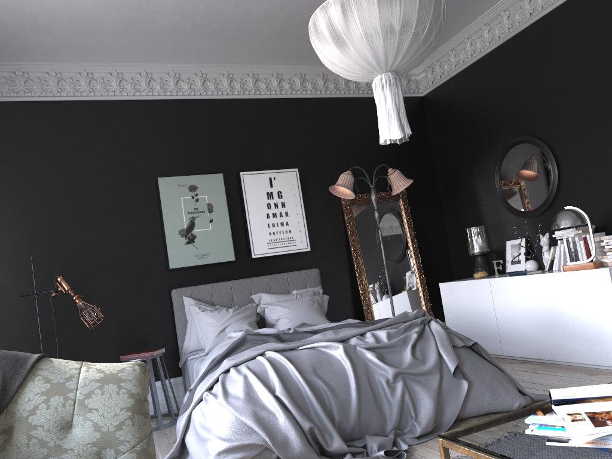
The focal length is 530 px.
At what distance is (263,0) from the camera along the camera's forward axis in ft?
16.9

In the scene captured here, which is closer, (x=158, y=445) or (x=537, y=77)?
(x=158, y=445)

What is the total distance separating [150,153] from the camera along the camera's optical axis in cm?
610

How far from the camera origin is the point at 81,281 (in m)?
5.65

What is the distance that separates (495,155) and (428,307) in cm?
210

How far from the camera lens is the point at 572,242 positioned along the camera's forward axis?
5.09 meters

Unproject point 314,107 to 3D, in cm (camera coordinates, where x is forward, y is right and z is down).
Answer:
(694, 11, -174)

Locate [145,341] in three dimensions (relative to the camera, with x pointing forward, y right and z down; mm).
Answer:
(5810, -1760, 1113)

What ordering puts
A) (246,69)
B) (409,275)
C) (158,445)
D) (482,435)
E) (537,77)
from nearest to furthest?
1. (482,435)
2. (158,445)
3. (537,77)
4. (246,69)
5. (409,275)

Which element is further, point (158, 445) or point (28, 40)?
point (28, 40)

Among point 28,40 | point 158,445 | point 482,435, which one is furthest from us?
point 28,40

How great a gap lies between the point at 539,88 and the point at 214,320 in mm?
4250

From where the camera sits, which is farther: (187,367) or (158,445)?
(187,367)

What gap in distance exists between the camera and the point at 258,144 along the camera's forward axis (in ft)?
21.6

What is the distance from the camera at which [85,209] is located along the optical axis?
18.9 feet

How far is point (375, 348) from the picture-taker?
3847 millimetres

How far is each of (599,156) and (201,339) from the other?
4.35 m

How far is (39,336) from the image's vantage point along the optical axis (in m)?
5.44

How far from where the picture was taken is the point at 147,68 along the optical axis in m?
6.11

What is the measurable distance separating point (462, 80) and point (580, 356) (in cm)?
371

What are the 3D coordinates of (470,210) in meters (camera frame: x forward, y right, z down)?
(6.95, 2.15, -0.39)

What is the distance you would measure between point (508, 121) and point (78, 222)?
4.98 meters

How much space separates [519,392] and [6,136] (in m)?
5.47
